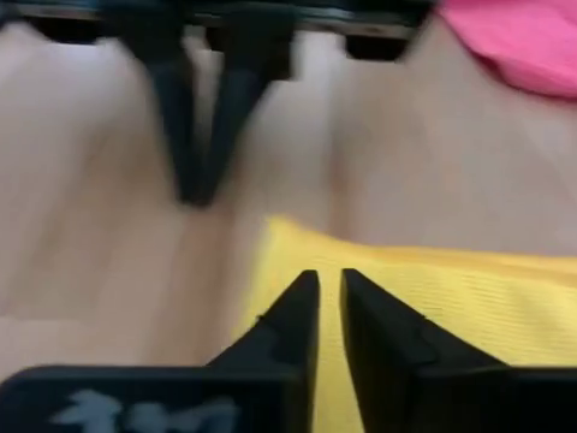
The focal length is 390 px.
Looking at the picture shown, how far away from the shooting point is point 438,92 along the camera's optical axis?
242mm

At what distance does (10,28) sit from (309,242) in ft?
0.798

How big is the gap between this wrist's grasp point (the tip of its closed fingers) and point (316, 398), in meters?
0.039

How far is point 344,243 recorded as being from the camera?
0.523ft

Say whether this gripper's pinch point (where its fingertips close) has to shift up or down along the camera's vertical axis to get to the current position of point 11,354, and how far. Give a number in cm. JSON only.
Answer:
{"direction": "down", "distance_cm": 2.4}

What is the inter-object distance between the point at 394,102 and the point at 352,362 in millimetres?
179

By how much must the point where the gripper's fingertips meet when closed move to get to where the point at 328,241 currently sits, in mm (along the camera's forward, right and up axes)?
(51, 5, 9)

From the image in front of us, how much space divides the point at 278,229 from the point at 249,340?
0.318ft

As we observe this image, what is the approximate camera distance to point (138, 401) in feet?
0.116

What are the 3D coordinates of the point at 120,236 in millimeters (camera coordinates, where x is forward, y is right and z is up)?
(153, -66, -8)

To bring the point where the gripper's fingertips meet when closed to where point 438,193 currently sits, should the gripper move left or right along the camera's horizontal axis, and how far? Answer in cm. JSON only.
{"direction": "right", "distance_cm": 6.0}

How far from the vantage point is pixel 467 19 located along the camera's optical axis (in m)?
0.304

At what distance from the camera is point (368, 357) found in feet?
0.258

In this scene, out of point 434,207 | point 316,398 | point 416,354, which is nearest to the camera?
point 416,354

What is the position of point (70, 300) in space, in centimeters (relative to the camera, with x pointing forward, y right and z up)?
(13.5, -7.6, -2.9)

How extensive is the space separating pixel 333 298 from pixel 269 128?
10.2 centimetres

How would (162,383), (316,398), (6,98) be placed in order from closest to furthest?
(162,383) → (316,398) → (6,98)

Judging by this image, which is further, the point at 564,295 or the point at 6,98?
the point at 6,98

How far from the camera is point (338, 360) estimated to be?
0.422 feet

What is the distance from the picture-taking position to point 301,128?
8.17 inches

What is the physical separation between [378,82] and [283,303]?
20.0 cm

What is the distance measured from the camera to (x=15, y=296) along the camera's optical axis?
13.4 cm

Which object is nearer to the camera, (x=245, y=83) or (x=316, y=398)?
(x=316, y=398)

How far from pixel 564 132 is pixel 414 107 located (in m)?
0.089

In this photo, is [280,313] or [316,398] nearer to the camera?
[280,313]

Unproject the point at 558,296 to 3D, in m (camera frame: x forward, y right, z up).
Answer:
(0.150, 0.105, -0.031)

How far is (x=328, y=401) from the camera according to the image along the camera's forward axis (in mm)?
120
